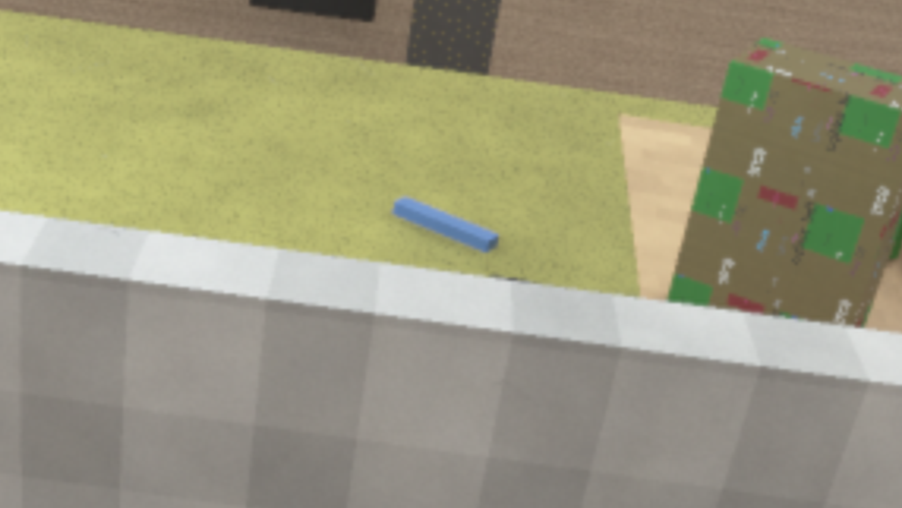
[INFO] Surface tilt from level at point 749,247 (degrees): 90
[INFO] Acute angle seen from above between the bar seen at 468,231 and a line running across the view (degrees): 32
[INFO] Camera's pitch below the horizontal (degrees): 26
